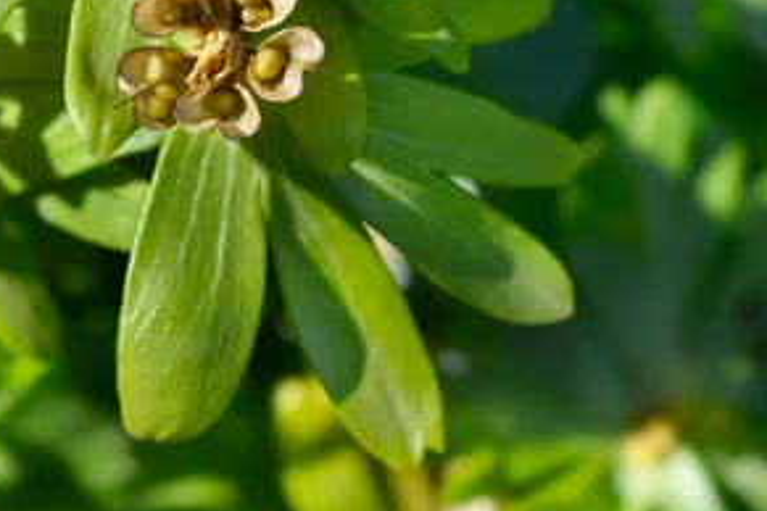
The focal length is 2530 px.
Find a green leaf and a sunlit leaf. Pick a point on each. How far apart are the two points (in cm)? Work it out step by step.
Green leaf: at (349, 314), depth ≈ 24.4 cm
Sunlit leaf: at (191, 288), depth ≈ 23.6 cm
Gap across the image ≈ 1.6 cm
Depth gap = 24.4 − 23.6 = 0.8 cm
Straight-line distance = √(gap across the image² + depth gap²) = √(1.6² + 0.8²) = 1.8 cm
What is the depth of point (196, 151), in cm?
23.7
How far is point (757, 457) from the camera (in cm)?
32.1
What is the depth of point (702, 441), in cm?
32.3
